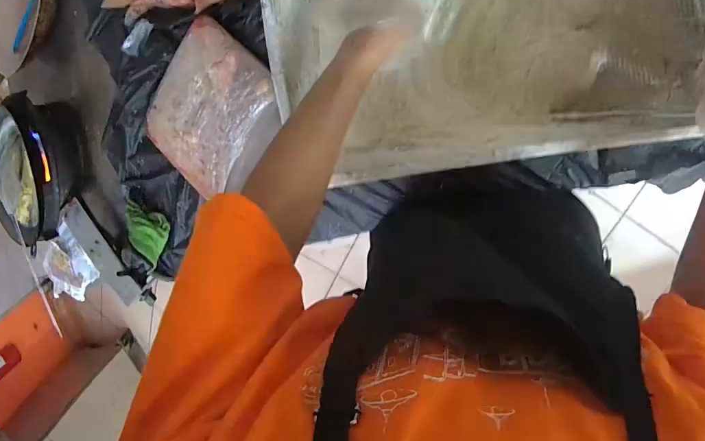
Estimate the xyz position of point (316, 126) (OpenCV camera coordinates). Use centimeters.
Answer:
(-3.4, -8.4, 37.7)

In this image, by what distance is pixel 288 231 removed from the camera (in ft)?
1.19

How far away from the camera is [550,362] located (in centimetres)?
23.9

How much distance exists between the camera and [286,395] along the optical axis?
226mm

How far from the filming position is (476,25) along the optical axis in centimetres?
48.5

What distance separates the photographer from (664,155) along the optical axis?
0.48 meters

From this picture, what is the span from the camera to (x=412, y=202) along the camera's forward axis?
0.60 meters

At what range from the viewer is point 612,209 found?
127.5 cm

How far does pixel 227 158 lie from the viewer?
0.65 m

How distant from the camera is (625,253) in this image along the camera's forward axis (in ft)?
4.22

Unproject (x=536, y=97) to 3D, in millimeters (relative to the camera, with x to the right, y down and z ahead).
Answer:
(223, -155, 471)

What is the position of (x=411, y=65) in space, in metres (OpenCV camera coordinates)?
(0.074, -0.210, 0.545)

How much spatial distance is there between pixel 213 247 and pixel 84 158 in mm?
719
